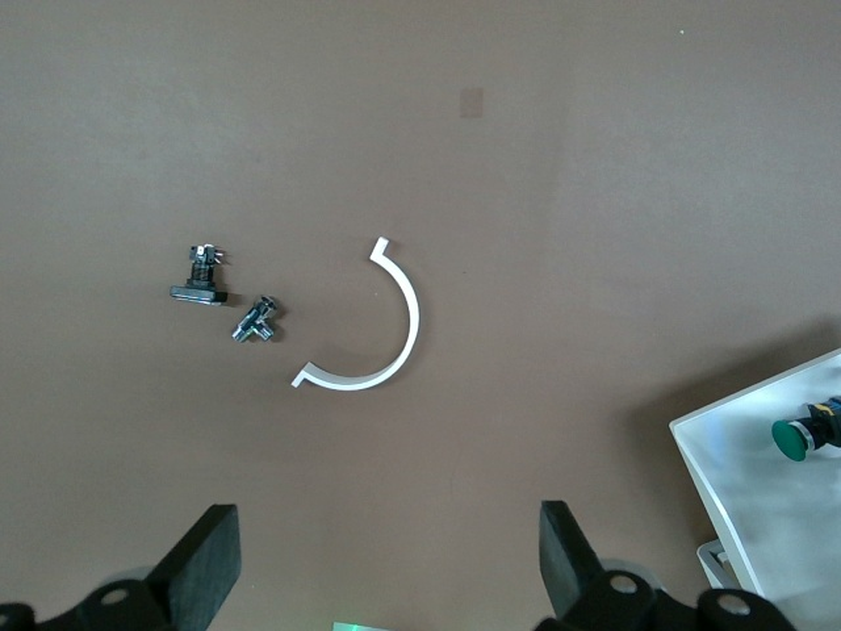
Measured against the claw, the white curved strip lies left.
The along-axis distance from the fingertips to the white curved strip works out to 41.3 centimetres.
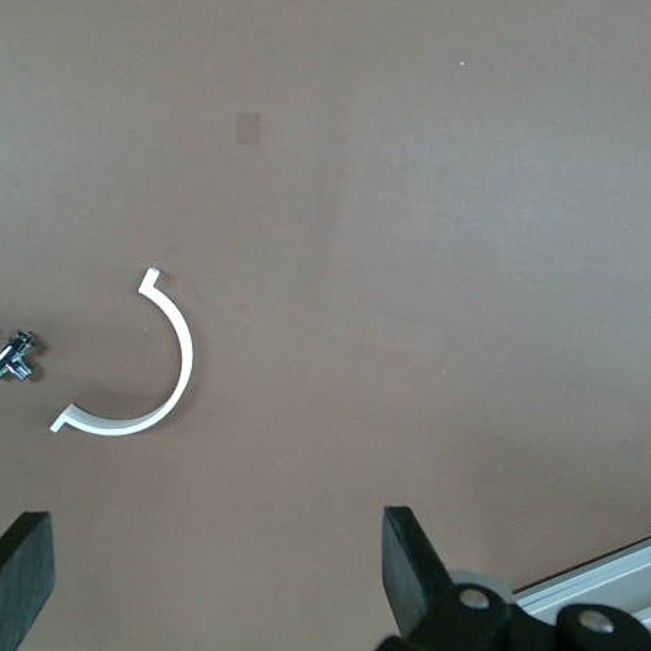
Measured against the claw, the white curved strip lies left.
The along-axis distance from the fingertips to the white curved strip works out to 40.3 centimetres.
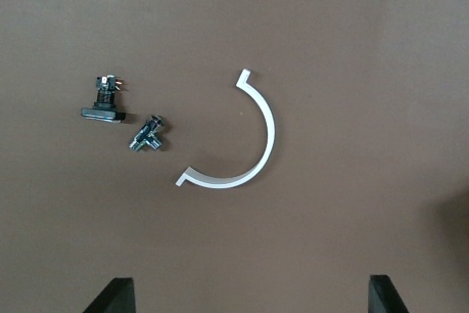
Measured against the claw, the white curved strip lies left.
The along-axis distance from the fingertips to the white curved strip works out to 41.2 centimetres.
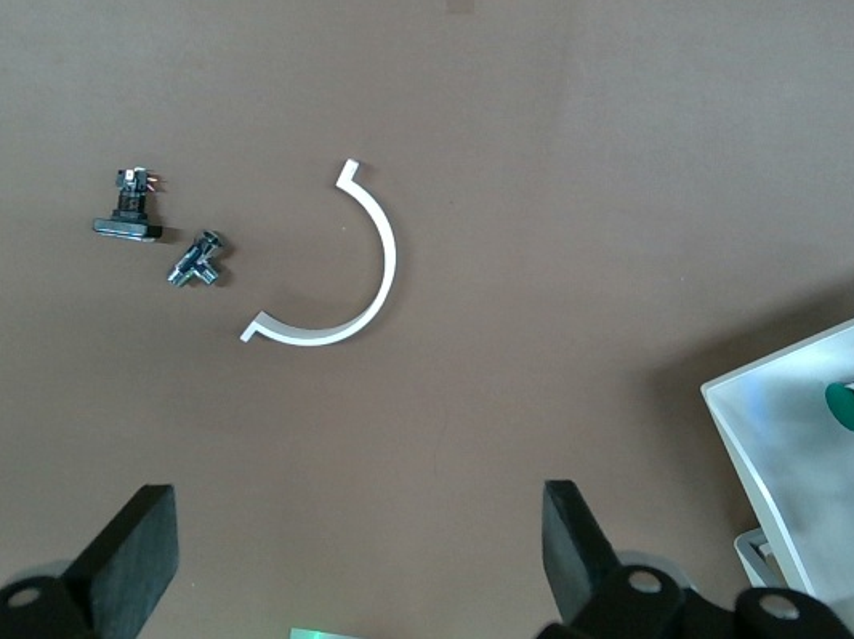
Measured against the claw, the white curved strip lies left.
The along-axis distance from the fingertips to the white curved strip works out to 41.2 centimetres.
